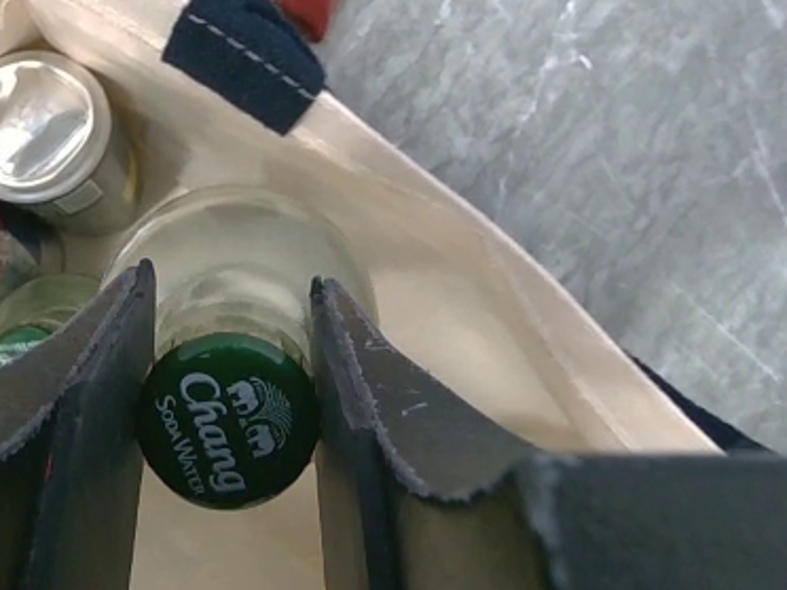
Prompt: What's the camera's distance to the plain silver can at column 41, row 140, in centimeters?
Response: ~29 cm

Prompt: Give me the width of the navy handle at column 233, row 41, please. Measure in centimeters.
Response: ~4 cm

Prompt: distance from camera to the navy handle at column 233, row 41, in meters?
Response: ~0.19 m

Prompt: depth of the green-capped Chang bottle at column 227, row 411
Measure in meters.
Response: ~0.09 m

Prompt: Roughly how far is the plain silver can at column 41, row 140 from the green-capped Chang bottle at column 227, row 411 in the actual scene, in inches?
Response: ~9 in

